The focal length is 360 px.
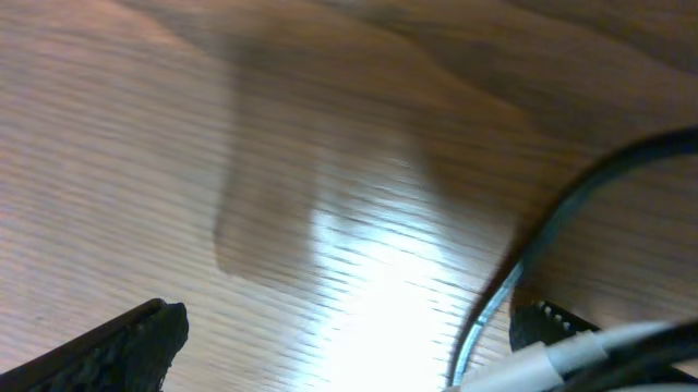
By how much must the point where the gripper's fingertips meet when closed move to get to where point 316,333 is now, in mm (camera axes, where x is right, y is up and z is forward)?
(-10, -11, 20)

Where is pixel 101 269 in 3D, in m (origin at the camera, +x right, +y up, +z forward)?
(-0.088, -0.026, 0.123)

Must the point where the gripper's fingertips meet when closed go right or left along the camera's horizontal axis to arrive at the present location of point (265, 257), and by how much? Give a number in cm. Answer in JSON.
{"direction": "left", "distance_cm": 2.5}

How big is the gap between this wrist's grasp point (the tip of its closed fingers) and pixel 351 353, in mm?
27

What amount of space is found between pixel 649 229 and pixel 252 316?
0.379 ft

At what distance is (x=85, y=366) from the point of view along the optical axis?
6.2 centimetres

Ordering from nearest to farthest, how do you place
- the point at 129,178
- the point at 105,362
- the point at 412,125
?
the point at 105,362, the point at 412,125, the point at 129,178

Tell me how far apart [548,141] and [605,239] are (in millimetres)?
30

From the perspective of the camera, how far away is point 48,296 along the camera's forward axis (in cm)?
13.3

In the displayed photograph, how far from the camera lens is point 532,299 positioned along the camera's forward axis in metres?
0.098

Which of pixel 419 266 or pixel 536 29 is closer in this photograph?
pixel 536 29

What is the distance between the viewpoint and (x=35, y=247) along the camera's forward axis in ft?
0.412

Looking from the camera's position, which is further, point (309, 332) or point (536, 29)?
point (309, 332)

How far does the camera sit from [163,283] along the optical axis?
0.395 ft

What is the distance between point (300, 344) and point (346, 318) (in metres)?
0.020

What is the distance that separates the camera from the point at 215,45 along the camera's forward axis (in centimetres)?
9.0

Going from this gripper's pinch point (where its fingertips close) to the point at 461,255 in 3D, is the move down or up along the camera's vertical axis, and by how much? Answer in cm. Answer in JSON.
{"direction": "up", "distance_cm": 1.7}

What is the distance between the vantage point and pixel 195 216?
0.356ft

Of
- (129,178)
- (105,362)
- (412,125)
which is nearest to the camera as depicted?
(105,362)

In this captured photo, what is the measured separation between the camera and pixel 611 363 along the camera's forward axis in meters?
0.064

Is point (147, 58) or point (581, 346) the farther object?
point (147, 58)

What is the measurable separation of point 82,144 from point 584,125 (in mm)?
138

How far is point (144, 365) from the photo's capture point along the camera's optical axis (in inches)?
3.14

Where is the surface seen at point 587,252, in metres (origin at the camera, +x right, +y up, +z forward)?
(0.061, -0.014, 0.091)

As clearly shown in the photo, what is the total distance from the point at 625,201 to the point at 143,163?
13.1 centimetres

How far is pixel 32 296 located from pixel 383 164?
0.145 m

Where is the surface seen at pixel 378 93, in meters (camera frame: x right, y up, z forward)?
(0.007, 0.025, 0.087)
